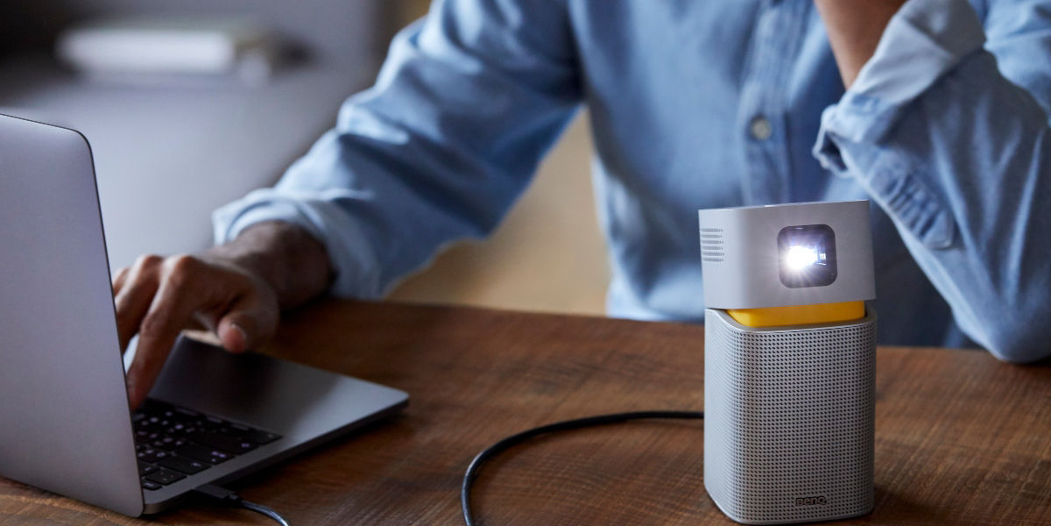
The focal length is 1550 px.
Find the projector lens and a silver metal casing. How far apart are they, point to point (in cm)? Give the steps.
Projector lens: pixel (806, 256), depth: about 67.4 cm
Silver metal casing: pixel (758, 262), depth: about 67.2 cm
Offset across the image: about 2.1 cm
Depth offset = 67.4 - 67.2 = 0.2 cm
Straight-line distance = sqrt(offset across the image^2 + depth offset^2) = sqrt(2.1^2 + 0.2^2) = 2.1 cm
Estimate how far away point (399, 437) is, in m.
0.81
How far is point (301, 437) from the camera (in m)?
0.80
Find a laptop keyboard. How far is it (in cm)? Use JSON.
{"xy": [186, 442], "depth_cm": 79.1}
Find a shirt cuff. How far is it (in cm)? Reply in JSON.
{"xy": [313, 222], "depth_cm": 104.6}
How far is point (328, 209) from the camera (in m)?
1.06
